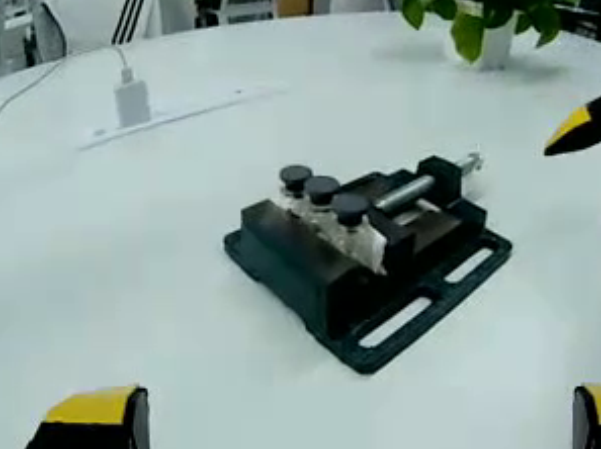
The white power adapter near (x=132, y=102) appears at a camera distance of 429 millimeters.
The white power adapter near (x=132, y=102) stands 56 millimeters high.
